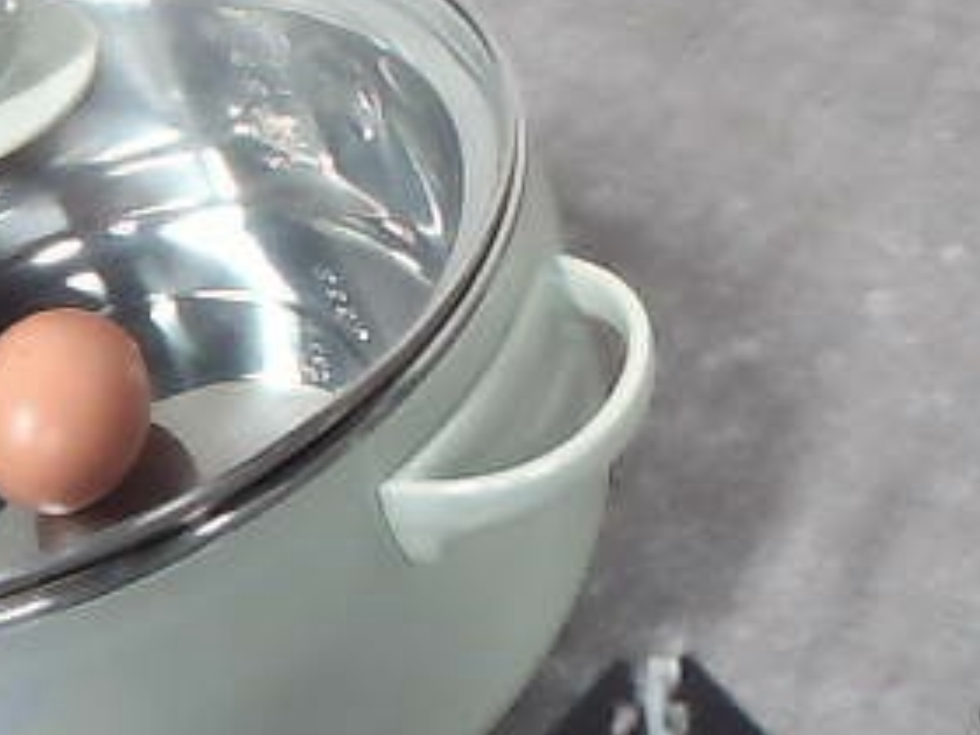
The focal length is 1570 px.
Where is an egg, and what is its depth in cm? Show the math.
Location: (61, 390)
Endpoints: (57, 309), (57, 512)
Size in pixels = 512 − 309 = 203 px
True size ≈ 5.0 cm
Distance from the camera = focal length × true size ÷ size in pixels = 1570 × 5.0 ÷ 203 = 38.7 cm
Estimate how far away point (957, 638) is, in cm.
40.6
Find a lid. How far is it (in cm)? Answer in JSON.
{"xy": [250, 155], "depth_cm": 43.4}
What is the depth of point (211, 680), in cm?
30.3
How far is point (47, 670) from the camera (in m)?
0.285
